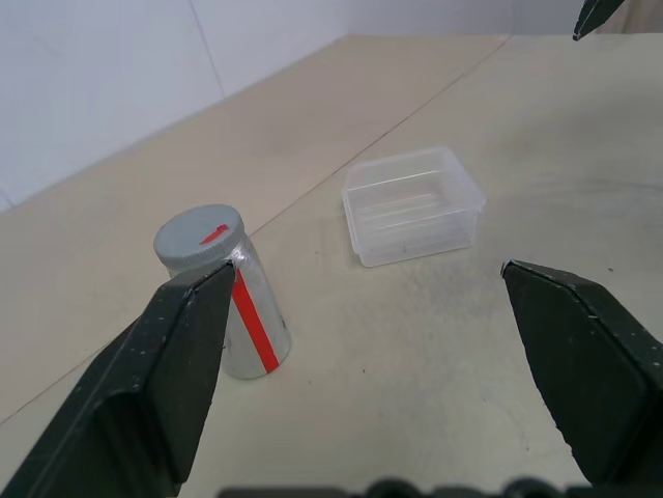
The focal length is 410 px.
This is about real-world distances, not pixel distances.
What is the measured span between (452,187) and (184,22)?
543mm

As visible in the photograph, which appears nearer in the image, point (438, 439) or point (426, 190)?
point (438, 439)

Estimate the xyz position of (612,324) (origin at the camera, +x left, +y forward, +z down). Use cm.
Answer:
(-4.7, 6.8, 1.2)

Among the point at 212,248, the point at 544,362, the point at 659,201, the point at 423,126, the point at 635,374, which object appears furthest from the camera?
the point at 423,126

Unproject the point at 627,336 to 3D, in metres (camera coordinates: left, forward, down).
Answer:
(-0.048, 0.066, 0.014)

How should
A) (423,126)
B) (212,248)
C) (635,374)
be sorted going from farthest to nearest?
(423,126) > (212,248) > (635,374)

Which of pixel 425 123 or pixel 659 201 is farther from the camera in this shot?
pixel 425 123

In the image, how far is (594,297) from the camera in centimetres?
7.5

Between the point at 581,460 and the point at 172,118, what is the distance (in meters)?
0.736

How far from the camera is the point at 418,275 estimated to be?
1.052 ft

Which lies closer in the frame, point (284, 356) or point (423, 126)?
point (284, 356)

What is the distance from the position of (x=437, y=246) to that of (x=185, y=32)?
1.908 ft

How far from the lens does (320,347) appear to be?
0.934 feet

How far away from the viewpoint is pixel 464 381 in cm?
24.6

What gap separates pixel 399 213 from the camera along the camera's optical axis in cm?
38.0

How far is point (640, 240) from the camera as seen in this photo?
0.993ft

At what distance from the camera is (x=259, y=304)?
237 mm

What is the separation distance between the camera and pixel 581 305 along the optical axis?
0.239 feet

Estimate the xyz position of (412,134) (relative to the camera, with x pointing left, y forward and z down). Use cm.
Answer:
(-10.0, 50.2, -14.3)

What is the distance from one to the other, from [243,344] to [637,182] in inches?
14.07

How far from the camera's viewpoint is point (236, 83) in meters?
0.748
